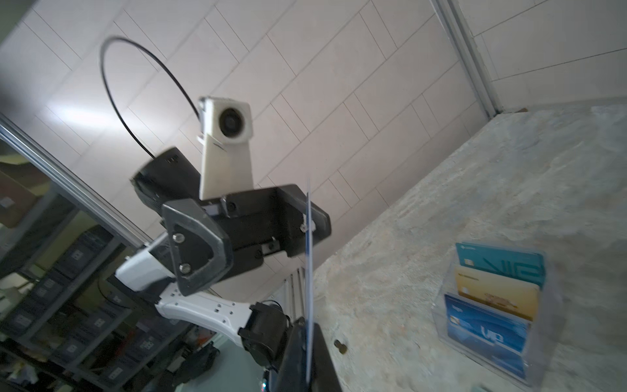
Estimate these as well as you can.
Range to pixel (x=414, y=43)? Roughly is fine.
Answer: The camera is 59 cm from pixel (x=414, y=43).
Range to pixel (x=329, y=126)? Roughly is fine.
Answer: The camera is 64 cm from pixel (x=329, y=126).
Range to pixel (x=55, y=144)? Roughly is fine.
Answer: The camera is 59 cm from pixel (x=55, y=144).
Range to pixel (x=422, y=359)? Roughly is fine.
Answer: The camera is 32 cm from pixel (x=422, y=359).
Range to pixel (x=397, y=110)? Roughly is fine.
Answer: The camera is 64 cm from pixel (x=397, y=110).
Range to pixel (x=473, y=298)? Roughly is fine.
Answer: The camera is 30 cm from pixel (x=473, y=298).
